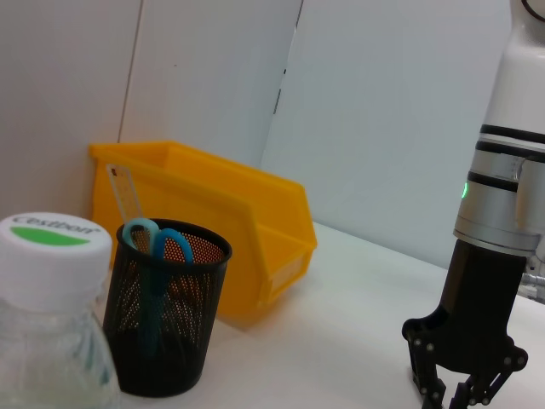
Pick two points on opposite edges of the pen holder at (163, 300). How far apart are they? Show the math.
Actual size ≈ 7.6 cm
Edges: (107, 301), (214, 316)
Apparent size = √((214 − 107)² + (316 − 301)²) = 108 px
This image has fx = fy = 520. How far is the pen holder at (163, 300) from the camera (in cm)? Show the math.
Depth = focal length × actual size ÷ apparent size = 520 × 7.6 ÷ 108 = 36.6 cm
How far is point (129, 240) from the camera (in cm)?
35.7
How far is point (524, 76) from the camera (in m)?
0.357
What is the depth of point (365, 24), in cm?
83.1
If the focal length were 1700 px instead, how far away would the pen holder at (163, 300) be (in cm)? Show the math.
Depth = focal length × actual size ÷ apparent size = 1700 × 7.6 ÷ 108 = 119.6 cm
